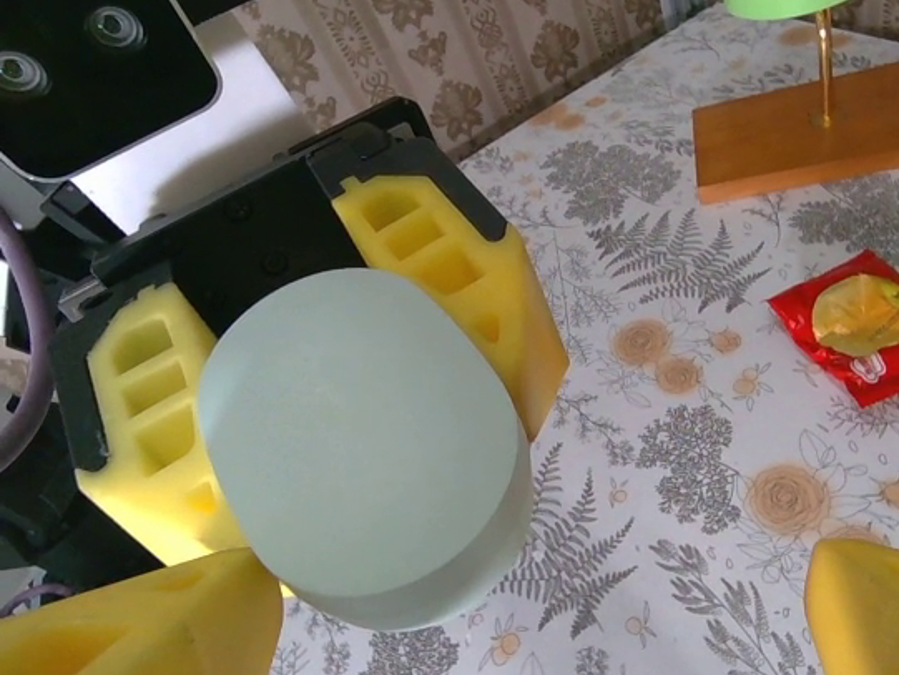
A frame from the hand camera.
Question: camera-relative depth of the case near (356, 438) versus the red packet near (874, 321): closer or farther?
Answer: closer

Question: Comparing the gripper with the case near (356, 438), is the gripper the one farther to the right? Reply YES or NO.
Answer: YES

Question: which way from the red packet near (874, 321) is the gripper in the image, left or right?
Answer: left

